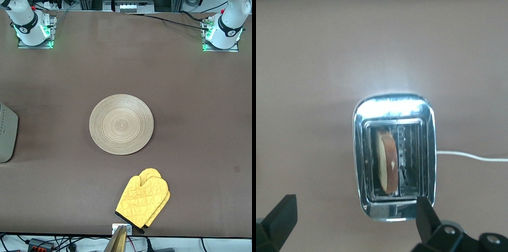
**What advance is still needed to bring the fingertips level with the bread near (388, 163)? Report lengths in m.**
0.163

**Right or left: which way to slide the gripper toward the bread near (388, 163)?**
right

